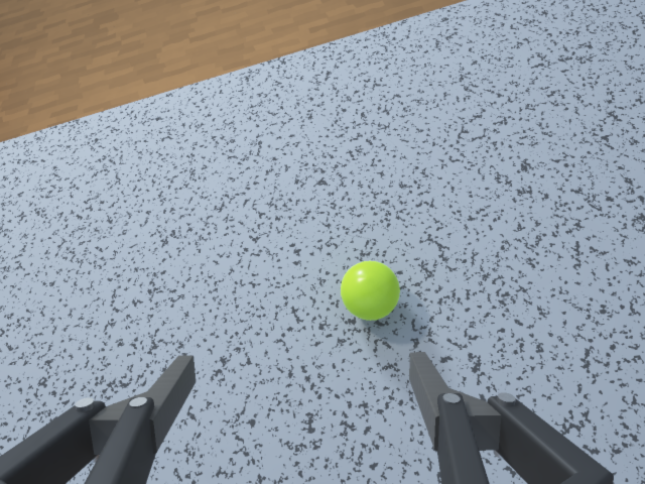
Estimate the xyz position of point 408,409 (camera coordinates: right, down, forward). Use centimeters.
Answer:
(5.8, 11.3, 29.1)

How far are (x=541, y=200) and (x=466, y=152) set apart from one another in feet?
0.25

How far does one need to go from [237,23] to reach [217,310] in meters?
1.98

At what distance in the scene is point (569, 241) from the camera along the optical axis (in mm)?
330

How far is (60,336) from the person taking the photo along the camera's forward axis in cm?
36.4

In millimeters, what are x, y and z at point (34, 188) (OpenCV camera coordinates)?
(-303, -57, 457)

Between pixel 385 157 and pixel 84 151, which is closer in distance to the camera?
pixel 385 157

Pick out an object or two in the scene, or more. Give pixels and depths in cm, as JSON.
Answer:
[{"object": "ball", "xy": [370, 290], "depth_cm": 29.3}]

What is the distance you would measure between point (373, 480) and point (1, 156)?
1.688ft

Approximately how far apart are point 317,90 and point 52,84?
2069 mm

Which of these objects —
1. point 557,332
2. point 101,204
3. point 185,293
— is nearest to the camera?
point 557,332

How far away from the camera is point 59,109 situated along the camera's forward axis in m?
1.91

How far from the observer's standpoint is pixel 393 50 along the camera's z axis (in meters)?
0.47

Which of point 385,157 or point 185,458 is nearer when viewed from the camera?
point 185,458

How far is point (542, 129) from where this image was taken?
0.38 m

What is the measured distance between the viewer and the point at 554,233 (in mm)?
335

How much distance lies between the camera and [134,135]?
0.47m

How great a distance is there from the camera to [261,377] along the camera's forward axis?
318 mm
